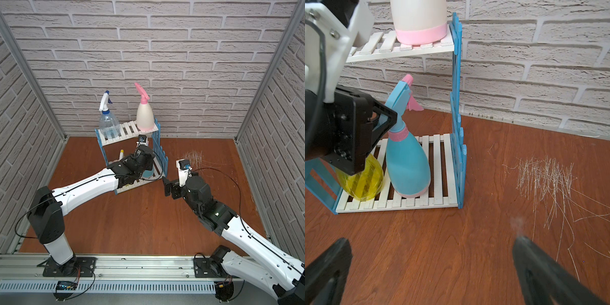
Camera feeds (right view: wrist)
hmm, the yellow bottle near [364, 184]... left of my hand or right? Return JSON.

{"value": "left"}

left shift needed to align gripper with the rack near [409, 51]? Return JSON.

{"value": true}

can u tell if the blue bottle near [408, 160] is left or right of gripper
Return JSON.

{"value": "left"}

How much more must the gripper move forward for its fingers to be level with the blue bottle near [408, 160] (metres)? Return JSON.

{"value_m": 0.199}

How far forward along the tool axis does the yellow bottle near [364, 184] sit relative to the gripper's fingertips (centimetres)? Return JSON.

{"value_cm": 23.9}

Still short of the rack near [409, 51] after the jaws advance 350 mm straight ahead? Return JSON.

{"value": false}

